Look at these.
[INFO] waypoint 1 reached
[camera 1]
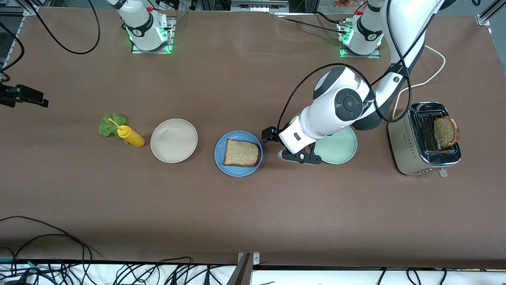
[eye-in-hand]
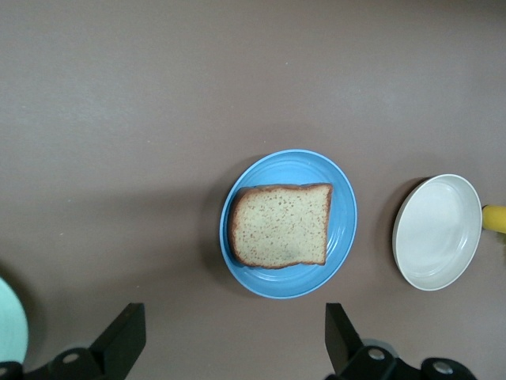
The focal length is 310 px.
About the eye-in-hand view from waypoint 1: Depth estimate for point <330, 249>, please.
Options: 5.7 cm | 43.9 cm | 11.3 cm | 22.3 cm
43.9 cm

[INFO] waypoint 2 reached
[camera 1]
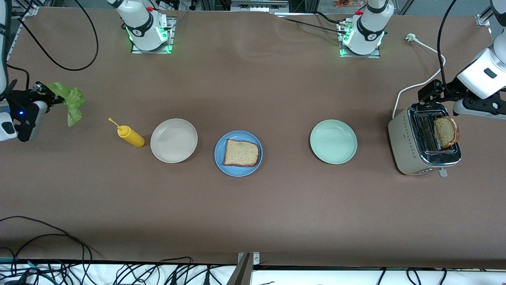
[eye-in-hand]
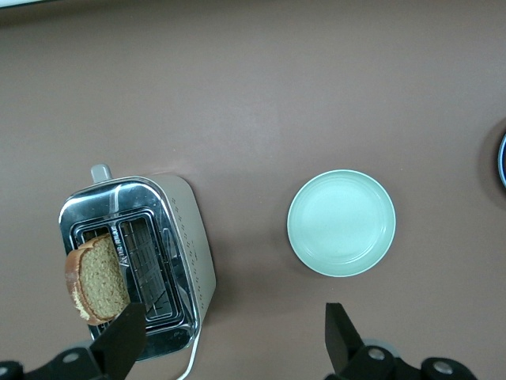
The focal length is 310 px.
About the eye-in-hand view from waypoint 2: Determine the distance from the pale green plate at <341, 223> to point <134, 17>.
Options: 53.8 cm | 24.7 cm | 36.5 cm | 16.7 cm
53.8 cm

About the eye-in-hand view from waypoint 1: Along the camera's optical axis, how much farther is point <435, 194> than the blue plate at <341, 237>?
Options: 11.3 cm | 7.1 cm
7.1 cm

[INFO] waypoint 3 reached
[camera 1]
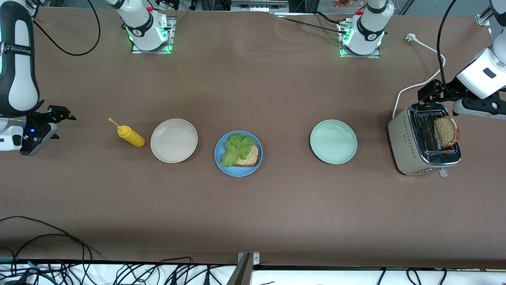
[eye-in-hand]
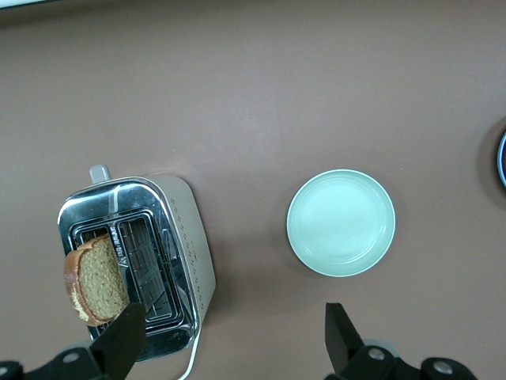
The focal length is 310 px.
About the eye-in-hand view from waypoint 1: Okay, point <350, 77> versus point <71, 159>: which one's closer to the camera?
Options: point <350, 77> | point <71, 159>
point <71, 159>

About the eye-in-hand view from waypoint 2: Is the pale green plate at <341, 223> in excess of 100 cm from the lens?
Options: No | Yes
No

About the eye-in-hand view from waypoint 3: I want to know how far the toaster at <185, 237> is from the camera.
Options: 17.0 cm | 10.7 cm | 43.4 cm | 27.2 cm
43.4 cm

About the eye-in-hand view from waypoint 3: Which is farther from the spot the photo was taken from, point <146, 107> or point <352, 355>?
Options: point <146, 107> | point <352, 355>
point <146, 107>

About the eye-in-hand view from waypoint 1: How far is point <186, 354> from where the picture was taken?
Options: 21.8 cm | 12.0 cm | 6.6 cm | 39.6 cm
39.6 cm

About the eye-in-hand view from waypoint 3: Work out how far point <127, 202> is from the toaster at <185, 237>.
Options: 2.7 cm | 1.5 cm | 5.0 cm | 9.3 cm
9.3 cm

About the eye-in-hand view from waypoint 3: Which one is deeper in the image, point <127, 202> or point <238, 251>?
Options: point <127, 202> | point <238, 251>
point <238, 251>

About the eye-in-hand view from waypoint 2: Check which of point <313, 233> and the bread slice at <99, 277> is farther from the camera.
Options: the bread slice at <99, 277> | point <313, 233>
point <313, 233>

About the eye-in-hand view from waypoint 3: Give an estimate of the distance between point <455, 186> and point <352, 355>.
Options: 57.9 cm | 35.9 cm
57.9 cm

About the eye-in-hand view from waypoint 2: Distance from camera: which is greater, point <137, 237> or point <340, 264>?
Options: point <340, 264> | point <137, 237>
point <340, 264>

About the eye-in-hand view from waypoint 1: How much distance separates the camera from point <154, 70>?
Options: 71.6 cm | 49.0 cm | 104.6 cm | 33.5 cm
33.5 cm

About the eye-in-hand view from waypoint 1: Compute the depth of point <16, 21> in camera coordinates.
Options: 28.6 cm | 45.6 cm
28.6 cm

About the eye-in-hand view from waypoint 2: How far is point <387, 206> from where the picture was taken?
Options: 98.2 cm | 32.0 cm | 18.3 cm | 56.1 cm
56.1 cm

